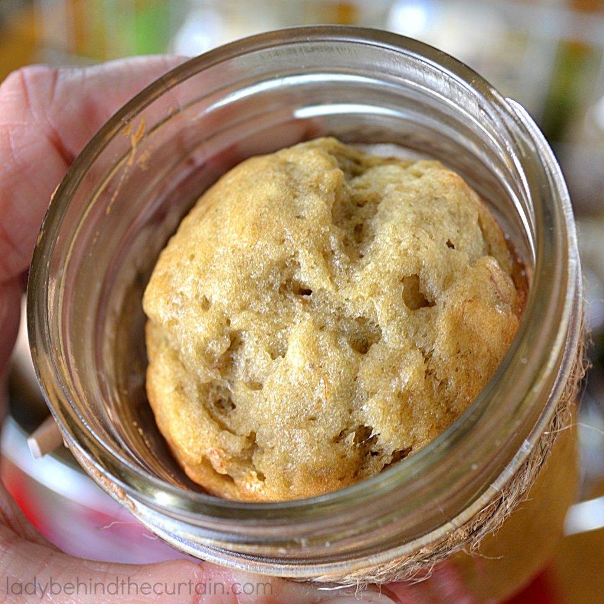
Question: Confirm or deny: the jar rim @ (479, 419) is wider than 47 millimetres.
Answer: yes

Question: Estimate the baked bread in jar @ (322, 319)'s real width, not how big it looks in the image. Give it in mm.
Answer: approximately 56 millimetres

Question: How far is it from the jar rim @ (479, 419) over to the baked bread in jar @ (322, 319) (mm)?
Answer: approximately 30 millimetres

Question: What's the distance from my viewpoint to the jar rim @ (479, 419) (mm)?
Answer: approximately 116 millimetres

